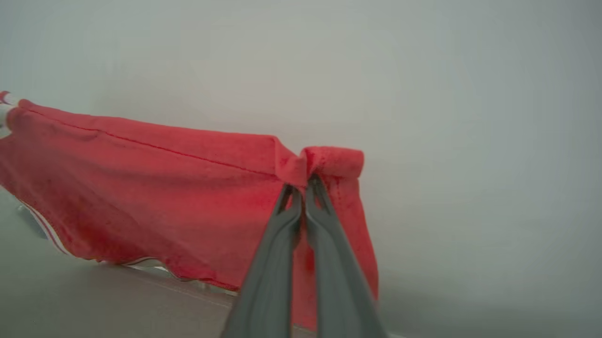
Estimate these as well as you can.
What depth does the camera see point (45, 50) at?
32.2 cm

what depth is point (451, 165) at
25.5 cm

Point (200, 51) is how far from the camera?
26.3 cm

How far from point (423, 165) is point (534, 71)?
12.7 cm

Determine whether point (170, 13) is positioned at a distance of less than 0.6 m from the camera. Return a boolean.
true

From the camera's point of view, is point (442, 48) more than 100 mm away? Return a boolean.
true

